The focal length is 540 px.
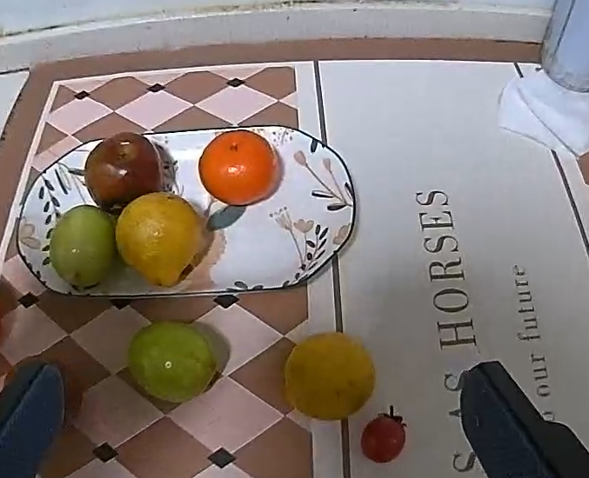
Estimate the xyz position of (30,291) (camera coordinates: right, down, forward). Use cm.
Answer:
(-21.7, 4.5, 40.5)

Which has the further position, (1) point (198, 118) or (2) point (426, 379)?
(1) point (198, 118)

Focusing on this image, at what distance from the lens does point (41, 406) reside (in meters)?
0.10

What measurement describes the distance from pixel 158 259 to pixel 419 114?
0.29 meters

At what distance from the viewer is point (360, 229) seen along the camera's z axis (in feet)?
1.42

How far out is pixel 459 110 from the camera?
19.83 inches

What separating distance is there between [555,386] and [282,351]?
208 mm

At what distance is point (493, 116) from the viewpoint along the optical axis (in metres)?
0.50

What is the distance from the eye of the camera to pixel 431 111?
1.645ft

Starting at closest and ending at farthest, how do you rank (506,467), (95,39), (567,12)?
(506,467) → (567,12) → (95,39)

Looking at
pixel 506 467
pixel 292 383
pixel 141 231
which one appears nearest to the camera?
pixel 506 467

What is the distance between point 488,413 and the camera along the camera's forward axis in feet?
0.32

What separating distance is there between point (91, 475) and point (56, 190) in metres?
0.24

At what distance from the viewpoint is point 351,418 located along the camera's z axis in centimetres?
35.4

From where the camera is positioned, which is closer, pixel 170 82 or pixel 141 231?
pixel 141 231

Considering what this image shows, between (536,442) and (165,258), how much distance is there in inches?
12.30

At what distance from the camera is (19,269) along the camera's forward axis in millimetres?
416

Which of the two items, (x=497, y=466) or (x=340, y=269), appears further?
(x=340, y=269)

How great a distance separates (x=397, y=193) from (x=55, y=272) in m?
0.29

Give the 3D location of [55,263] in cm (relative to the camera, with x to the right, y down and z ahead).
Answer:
(-17.4, 1.9, 36.5)

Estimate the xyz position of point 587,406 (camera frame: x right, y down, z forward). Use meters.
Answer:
(0.222, 0.127, 0.348)

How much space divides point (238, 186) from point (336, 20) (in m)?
0.25

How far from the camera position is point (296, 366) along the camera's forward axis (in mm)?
332
